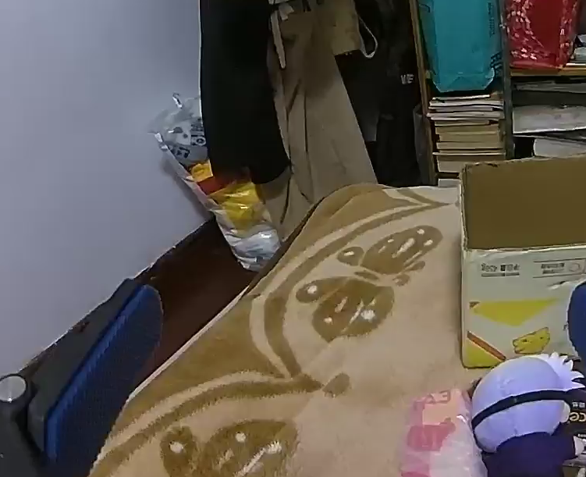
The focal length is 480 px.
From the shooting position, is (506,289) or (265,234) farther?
(265,234)

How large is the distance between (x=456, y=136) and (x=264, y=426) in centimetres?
94.3

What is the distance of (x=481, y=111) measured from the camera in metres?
1.035

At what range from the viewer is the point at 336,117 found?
1143 mm

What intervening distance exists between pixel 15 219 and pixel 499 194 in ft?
3.178

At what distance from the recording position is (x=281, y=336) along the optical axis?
0.455 metres

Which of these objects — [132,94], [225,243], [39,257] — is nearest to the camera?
[39,257]

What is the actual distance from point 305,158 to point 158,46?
48.3cm

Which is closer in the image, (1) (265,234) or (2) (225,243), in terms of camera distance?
(1) (265,234)

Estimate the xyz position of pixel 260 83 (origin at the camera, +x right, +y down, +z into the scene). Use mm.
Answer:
(-79, -346, 1048)

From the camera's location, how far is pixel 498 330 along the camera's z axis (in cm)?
31.8

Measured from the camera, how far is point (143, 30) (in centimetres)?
109.9

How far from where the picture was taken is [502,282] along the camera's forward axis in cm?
29.4

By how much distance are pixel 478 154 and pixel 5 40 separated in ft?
3.713

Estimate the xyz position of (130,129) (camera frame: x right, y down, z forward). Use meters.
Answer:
(-0.411, -0.254, 1.138)

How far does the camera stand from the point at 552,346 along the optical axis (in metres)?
0.315

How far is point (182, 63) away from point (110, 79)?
8.94 inches

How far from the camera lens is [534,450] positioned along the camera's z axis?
0.804 feet

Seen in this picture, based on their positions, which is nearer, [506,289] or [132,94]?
[506,289]

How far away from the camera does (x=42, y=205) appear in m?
0.995

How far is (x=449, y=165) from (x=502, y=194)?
805 mm

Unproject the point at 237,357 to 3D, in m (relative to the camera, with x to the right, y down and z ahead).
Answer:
(-0.053, 0.111, 0.441)

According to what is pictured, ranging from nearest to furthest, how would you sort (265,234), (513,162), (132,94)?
(513,162) → (132,94) → (265,234)
